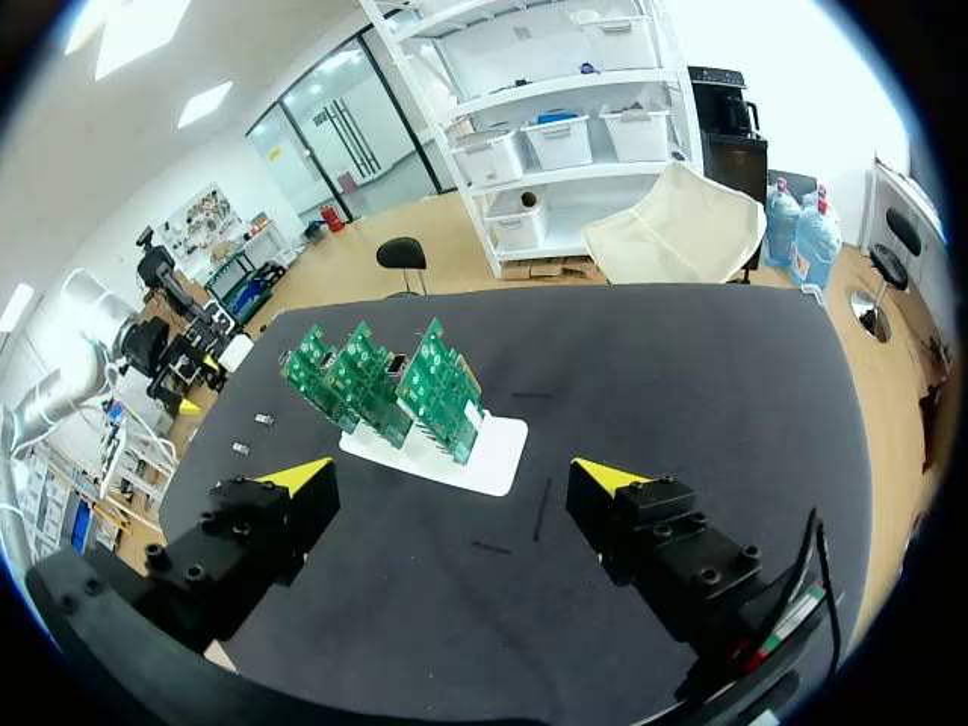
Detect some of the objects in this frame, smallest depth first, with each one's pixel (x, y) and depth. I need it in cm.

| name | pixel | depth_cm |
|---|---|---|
| green circuit board | [437, 386] | 22.8 |
| green circuit board | [362, 374] | 26.2 |
| green circuit board | [306, 368] | 28.9 |
| white plastic stand | [496, 452] | 29.2 |
| beige cloth | [690, 227] | 80.3 |
| white storage bin | [637, 135] | 90.9 |
| white metal shelf | [605, 165] | 107.7 |
| white storage bin | [557, 144] | 108.5 |
| white storage bin | [484, 158] | 121.3 |
| black chair | [398, 253] | 123.7 |
| white storage bin | [513, 226] | 150.6 |

